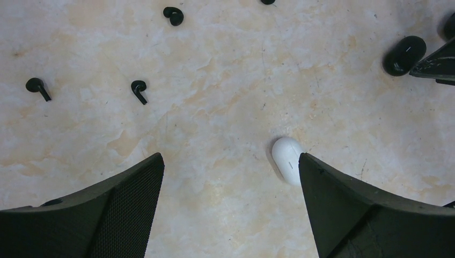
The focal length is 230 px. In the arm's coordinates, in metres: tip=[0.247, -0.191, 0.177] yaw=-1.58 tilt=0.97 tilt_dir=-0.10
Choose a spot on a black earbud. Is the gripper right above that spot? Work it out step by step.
Black earbud: at (35, 84)
Going straight down, the gripper lands at: (216, 154)
Gap right in the picture: about -0.220 m
Gap up in the picture: about 0.084 m
Picture right, in the arm's axes = (cos(yaw), sin(yaw)) = (cos(-1.58), sin(-1.58)) = (-0.009, -1.000)
Picture up, in the arm's axes = (-sin(yaw), cos(yaw)) = (1.000, -0.009)
Move = gap right * picture right + gap up * picture up = -0.220 * (-0.009, -1.000) + 0.084 * (1.000, -0.009) = (0.086, 0.219) m
Target = tip + move = (0.247, -0.191) + (0.086, 0.219) = (0.333, 0.028) m
Length of the move = sqrt(0.086^2 + 0.219^2) = 0.235 m
Lined up (within 0.02 m)? 0.235 >= 0.02, so no
